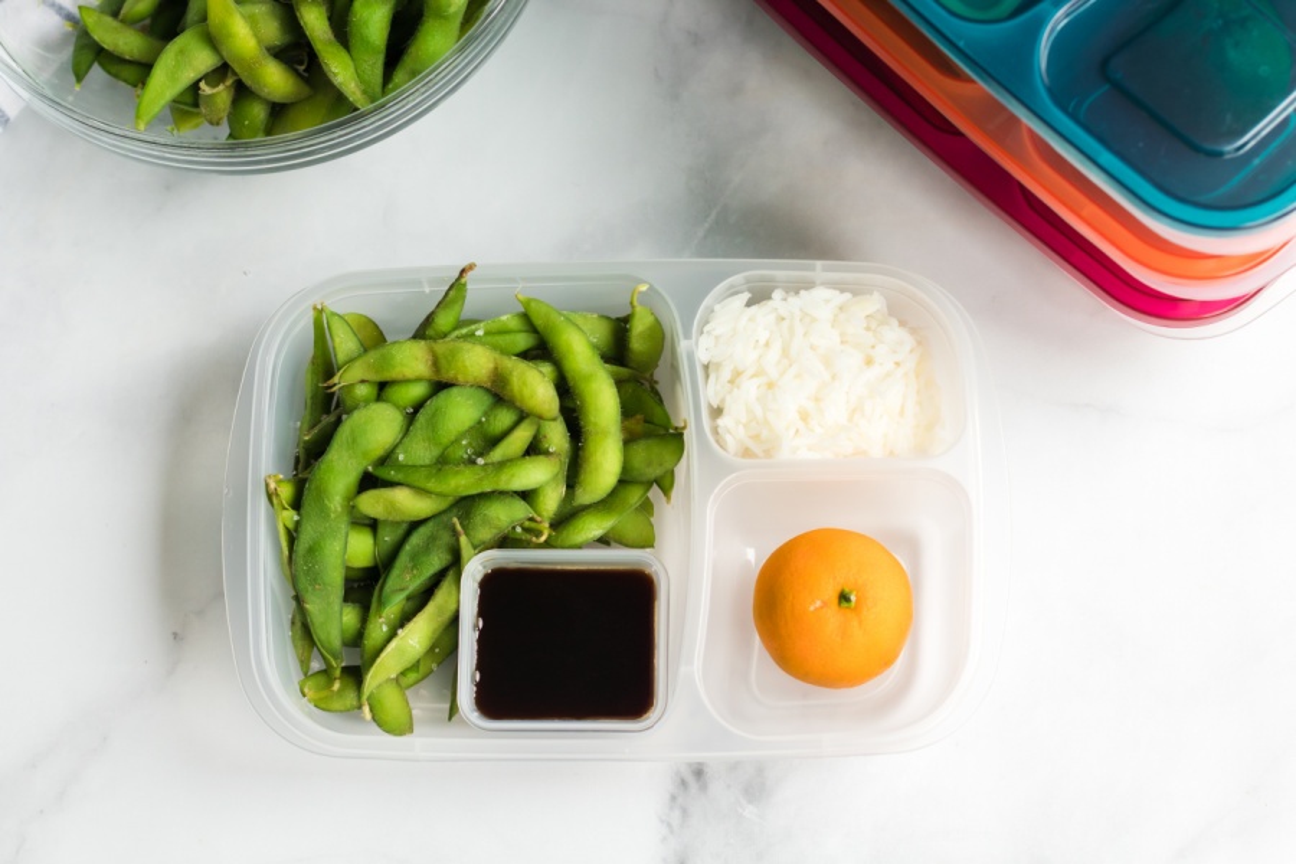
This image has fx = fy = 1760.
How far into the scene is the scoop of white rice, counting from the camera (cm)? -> 56.4 cm
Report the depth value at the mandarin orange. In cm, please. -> 53.2 cm
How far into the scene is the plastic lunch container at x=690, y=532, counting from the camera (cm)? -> 56.7 cm
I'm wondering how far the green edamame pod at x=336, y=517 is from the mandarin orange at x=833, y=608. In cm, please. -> 15.5 cm
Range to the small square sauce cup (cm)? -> 54.5 cm
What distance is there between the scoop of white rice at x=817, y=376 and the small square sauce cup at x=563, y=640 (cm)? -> 11.6 cm
